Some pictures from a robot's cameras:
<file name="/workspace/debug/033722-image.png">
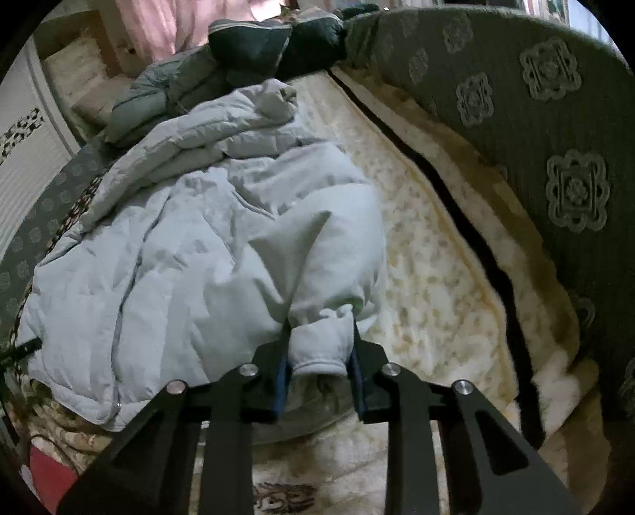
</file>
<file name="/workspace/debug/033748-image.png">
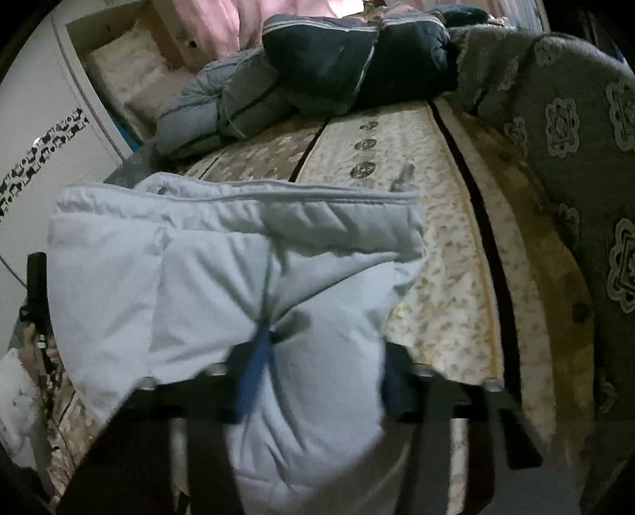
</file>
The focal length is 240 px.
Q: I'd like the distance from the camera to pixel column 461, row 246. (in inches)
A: 8.7 inches
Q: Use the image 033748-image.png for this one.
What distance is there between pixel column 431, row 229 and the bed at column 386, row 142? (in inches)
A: 10.1 inches
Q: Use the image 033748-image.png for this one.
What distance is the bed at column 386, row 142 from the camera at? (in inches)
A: 16.4 inches
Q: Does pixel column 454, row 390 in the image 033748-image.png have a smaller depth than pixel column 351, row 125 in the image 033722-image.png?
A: yes
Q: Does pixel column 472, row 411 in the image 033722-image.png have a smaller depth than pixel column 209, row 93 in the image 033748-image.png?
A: yes
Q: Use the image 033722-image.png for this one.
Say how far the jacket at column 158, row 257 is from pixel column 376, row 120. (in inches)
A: 14.5 inches
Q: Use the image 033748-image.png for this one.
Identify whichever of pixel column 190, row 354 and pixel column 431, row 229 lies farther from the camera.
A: pixel column 431, row 229
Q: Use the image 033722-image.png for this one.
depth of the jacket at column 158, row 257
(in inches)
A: 8.1 inches
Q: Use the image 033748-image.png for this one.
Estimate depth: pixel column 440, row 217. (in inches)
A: 10.0 inches
